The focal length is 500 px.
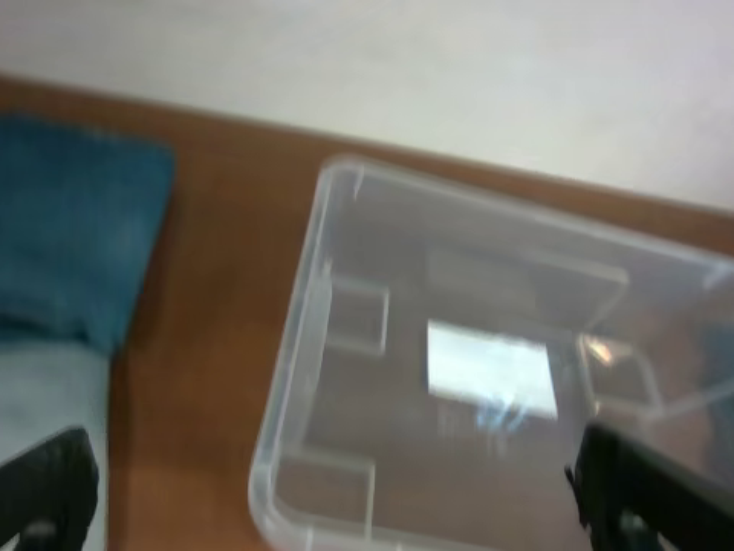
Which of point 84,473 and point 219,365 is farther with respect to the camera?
point 219,365

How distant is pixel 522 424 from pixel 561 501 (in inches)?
2.59

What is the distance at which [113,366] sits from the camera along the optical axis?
37.7 centimetres

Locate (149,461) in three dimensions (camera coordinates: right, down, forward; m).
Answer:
(-0.155, 0.132, 0.342)

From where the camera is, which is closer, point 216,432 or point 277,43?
point 216,432

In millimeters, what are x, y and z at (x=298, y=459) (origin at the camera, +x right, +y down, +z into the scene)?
(-52, 139, 371)

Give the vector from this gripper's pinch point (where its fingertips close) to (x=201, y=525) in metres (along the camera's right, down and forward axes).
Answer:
(-0.106, 0.135, 0.232)

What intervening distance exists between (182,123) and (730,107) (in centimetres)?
66.4

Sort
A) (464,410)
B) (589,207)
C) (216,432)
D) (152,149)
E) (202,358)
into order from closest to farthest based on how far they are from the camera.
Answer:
(216,432) → (202,358) → (464,410) → (152,149) → (589,207)

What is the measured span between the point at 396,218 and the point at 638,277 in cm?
22.3

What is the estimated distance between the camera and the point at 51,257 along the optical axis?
0.360m

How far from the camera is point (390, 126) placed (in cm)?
62.6

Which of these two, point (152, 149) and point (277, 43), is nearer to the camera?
point (152, 149)

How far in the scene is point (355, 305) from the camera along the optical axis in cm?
47.2

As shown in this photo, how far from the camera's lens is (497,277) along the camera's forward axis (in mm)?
467

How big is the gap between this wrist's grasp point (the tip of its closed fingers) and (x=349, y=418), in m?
0.319

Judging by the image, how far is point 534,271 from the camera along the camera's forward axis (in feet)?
1.496

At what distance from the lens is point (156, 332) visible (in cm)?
40.4

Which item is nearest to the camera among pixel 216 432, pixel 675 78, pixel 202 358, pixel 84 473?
pixel 84 473

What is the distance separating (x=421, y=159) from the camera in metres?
0.650

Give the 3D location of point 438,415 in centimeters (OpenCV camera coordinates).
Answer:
(6.0, 11.9, 42.5)

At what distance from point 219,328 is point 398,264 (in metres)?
0.171

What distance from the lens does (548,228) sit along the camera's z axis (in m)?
0.421

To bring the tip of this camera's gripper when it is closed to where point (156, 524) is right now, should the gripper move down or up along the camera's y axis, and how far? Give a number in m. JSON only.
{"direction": "down", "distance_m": 0.131}

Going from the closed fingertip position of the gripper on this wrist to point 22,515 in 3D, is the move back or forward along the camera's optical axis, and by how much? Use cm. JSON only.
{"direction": "back", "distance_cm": 2.3}

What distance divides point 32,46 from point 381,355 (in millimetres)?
511

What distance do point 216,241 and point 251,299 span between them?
0.076 meters
